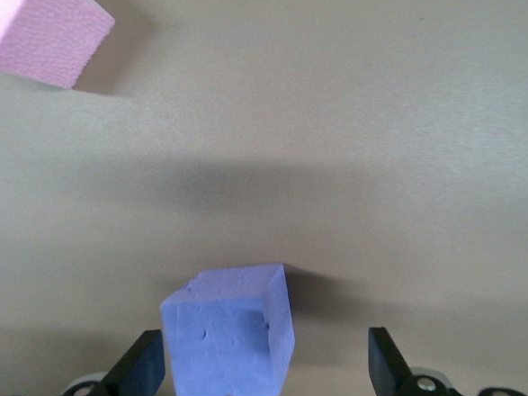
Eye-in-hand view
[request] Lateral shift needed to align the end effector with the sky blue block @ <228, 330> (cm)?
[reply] 2.2 to the left
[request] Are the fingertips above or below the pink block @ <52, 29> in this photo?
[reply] below
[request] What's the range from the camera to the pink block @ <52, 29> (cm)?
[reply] 20.5
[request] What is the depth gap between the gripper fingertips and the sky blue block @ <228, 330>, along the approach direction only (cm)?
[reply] 2.1
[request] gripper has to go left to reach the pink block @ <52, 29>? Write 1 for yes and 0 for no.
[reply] 1
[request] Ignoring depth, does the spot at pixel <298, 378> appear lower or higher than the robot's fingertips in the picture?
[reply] lower
